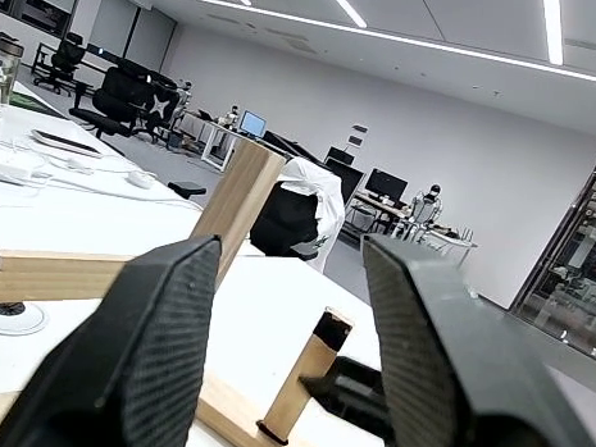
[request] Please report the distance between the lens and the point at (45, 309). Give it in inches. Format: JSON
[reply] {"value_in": 15}
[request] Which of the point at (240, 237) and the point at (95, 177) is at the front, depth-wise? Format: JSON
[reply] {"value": "point at (240, 237)"}
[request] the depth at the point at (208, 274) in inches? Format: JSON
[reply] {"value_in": 3}
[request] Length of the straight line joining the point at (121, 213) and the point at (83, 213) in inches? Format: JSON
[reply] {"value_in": 3}
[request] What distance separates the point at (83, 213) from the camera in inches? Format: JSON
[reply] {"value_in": 25}
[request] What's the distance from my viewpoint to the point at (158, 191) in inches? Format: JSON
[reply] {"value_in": 38}
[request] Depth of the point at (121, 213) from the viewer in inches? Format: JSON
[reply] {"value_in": 28}
